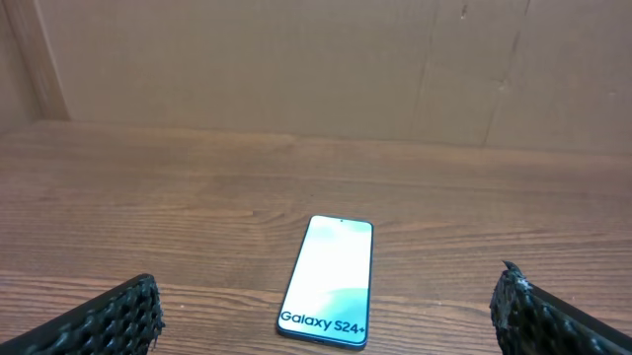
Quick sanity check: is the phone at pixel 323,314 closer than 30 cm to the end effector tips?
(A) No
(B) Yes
B

